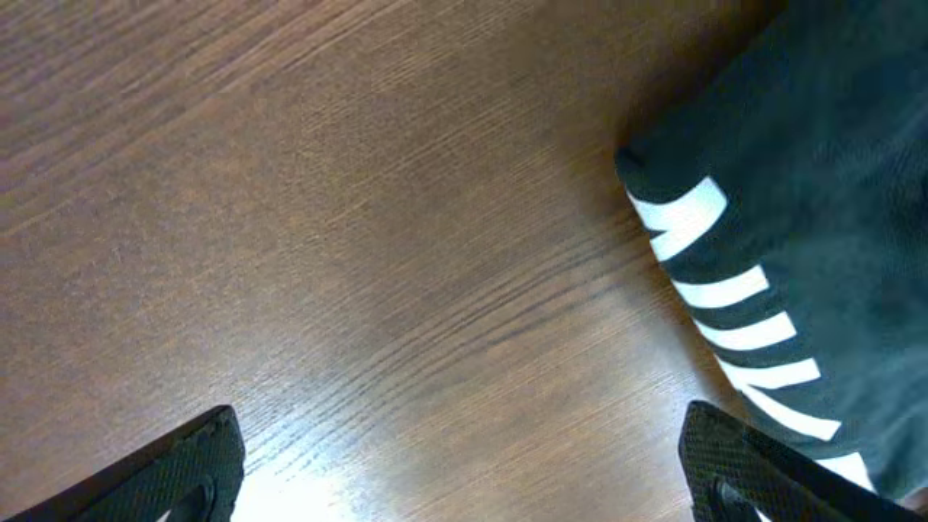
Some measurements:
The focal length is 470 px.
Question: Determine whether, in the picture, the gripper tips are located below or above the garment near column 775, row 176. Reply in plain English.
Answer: The gripper tips appear below the garment near column 775, row 176 in the picture.

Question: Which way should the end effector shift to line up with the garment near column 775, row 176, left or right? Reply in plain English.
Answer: In the photo, the garment near column 775, row 176 is found to the right of the gripper.

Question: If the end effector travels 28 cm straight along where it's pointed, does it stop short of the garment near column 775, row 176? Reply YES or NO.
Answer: NO

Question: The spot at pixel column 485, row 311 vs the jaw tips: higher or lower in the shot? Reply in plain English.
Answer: The spot at pixel column 485, row 311 is higher in the shot.

